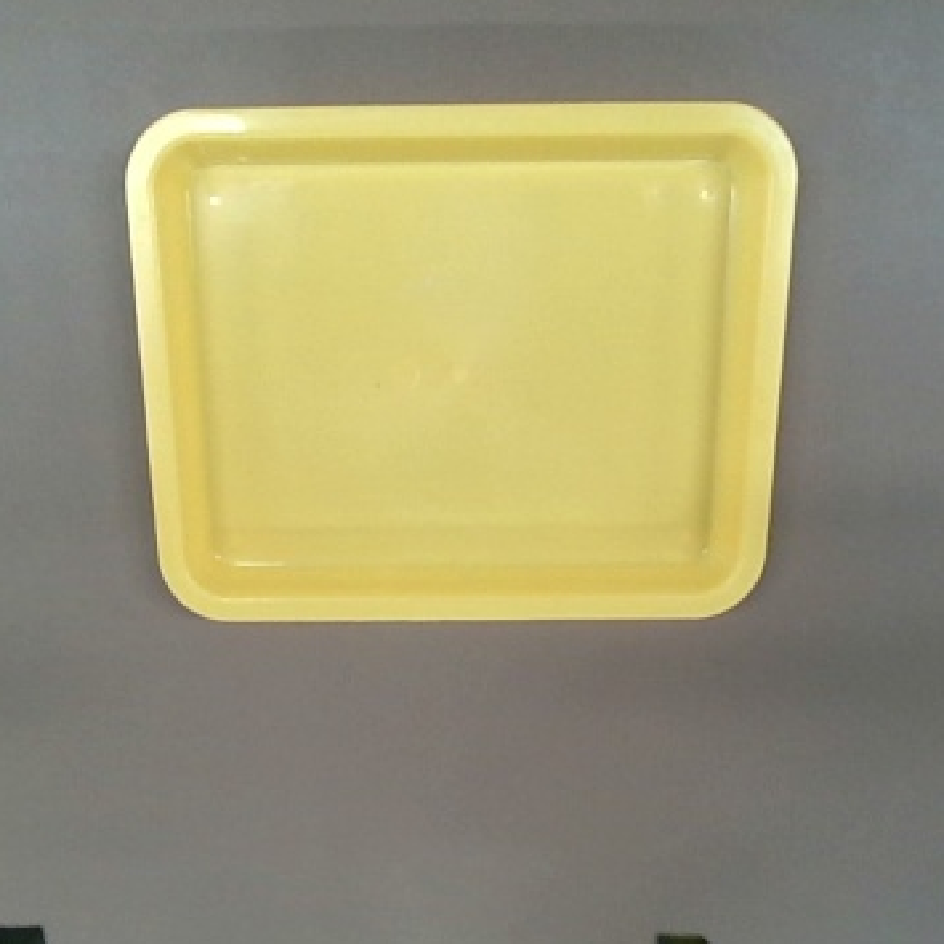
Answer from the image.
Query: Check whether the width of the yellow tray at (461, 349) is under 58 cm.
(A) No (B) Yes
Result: (B)
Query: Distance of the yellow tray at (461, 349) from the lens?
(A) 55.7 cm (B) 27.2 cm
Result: (A)
